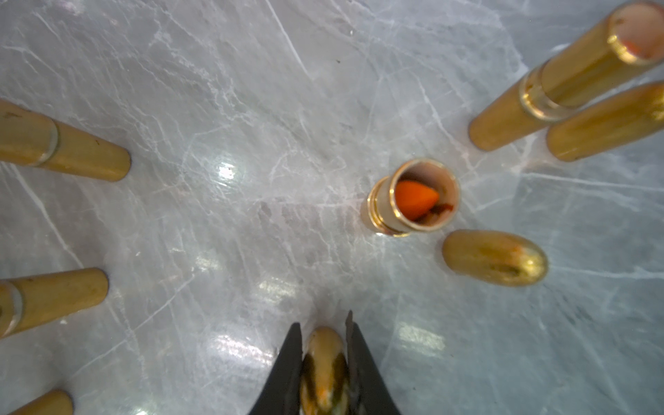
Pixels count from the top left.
Q1. How far is the detached gold cap located at 496,257 from where the picture was taken? Spell it out.
A1. three inches

